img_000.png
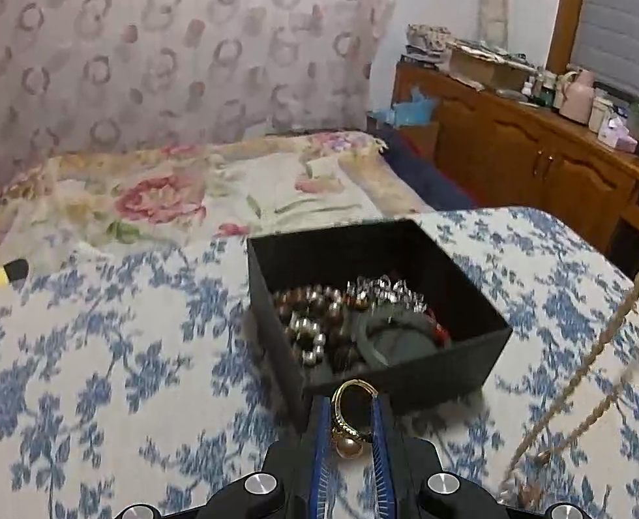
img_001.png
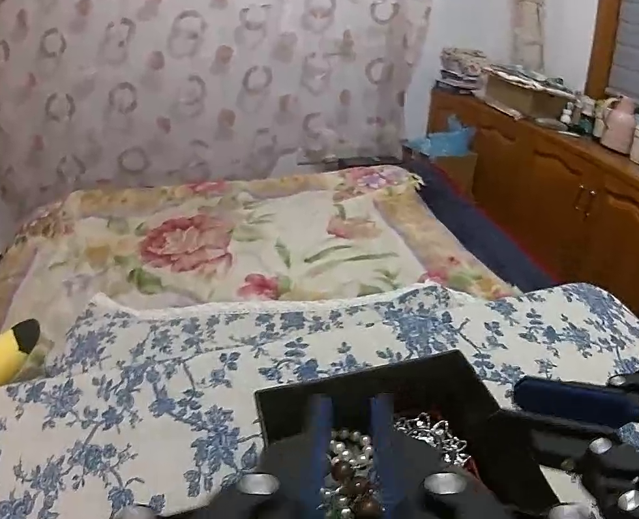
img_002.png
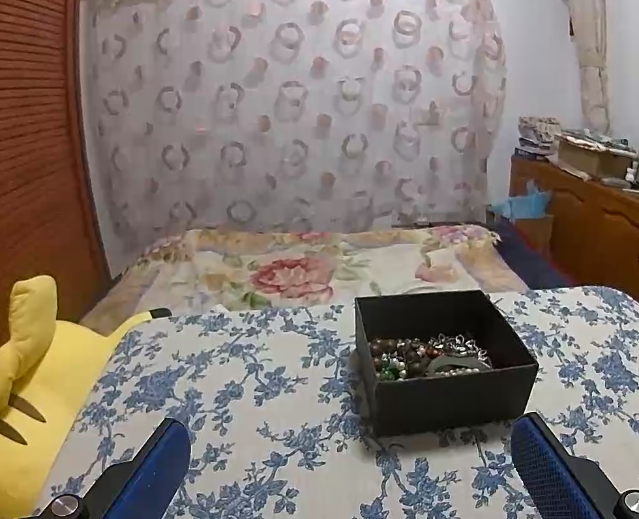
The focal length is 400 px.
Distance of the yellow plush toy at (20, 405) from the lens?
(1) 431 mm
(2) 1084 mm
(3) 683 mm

(1) 431 mm

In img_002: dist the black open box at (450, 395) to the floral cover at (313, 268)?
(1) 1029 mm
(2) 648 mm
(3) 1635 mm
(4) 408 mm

(1) 1029 mm

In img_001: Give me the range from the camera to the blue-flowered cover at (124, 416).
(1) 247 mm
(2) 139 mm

(1) 247 mm

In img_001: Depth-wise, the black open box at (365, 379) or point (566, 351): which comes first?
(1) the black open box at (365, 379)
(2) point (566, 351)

(1) the black open box at (365, 379)

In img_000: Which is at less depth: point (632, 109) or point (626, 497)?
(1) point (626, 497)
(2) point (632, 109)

(1) point (626, 497)

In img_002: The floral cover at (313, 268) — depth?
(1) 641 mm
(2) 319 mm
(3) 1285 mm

(3) 1285 mm

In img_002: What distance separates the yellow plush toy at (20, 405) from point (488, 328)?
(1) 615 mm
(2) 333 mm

(1) 615 mm

